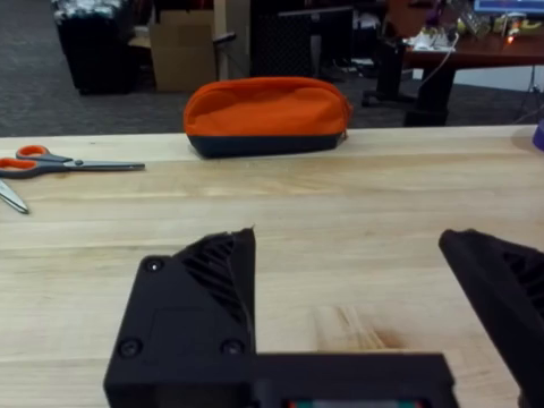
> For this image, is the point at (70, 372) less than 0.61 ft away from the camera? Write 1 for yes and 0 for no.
0
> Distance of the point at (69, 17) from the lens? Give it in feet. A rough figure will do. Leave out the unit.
9
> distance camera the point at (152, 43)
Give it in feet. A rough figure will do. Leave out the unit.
10
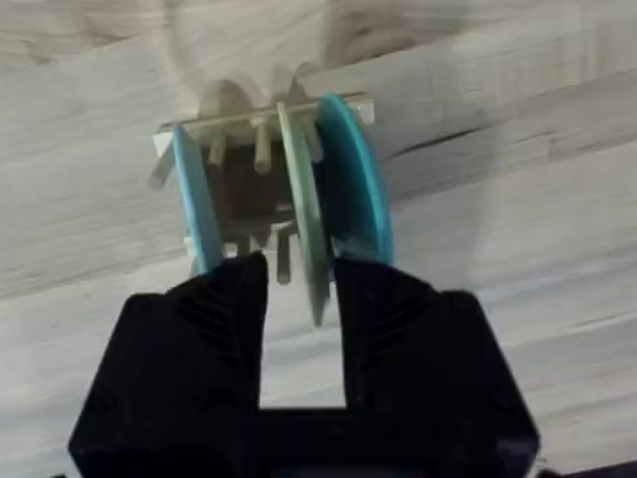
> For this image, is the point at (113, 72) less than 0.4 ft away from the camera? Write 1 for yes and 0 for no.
0
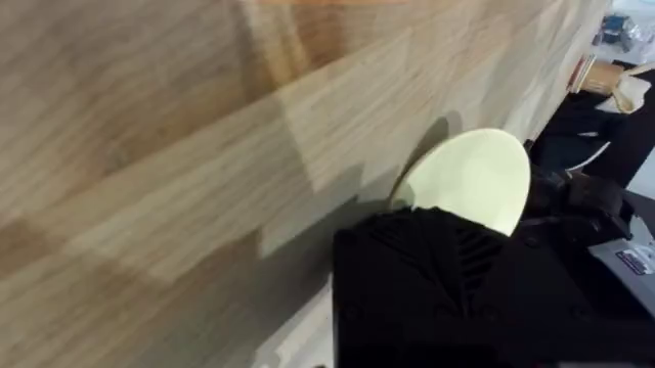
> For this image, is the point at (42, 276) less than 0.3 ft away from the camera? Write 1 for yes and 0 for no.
1
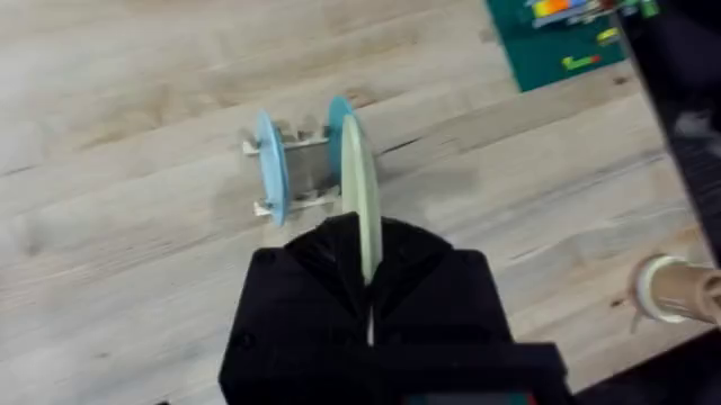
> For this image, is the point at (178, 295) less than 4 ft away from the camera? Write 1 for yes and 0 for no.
1
